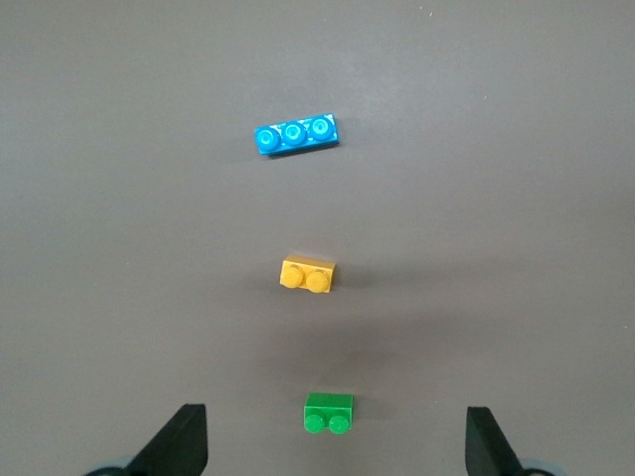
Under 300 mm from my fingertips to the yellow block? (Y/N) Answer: N
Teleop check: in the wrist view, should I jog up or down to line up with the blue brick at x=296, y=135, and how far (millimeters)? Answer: Up: 164 mm
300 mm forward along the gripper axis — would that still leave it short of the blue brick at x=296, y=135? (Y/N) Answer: Y
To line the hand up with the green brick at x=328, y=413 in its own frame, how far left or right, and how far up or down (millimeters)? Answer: Left: 41 mm; down: 190 mm
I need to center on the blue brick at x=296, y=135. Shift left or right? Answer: Left
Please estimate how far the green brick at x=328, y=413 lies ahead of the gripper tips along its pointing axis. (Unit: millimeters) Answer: 400 mm
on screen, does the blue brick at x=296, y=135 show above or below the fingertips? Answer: Above
